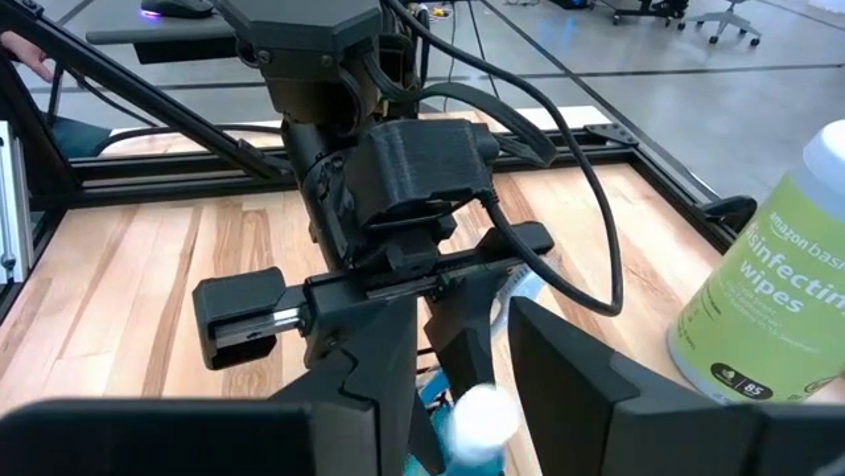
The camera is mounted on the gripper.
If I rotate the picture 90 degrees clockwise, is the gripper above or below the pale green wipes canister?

above

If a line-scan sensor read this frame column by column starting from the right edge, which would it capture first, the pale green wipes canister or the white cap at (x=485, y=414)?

the pale green wipes canister

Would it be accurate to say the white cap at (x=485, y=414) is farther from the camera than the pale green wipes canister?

no

